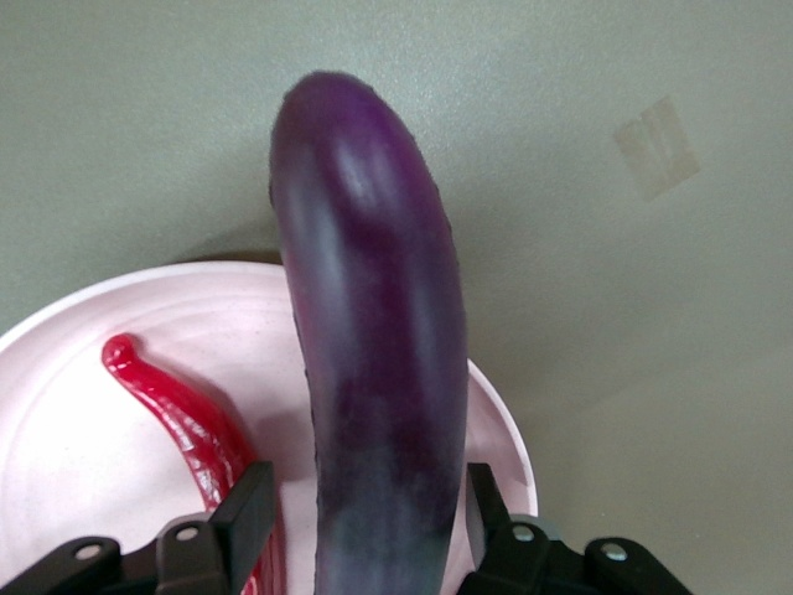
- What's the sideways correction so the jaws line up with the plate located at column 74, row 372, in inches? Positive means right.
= -3.9
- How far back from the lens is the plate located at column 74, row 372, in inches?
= 6.2
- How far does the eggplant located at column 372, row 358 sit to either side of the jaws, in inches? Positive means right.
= 0.2
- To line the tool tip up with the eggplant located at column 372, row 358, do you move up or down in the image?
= up
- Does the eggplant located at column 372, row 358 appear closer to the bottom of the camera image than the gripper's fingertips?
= no
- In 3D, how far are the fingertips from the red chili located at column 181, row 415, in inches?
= 2.7
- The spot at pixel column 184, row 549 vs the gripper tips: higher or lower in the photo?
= lower
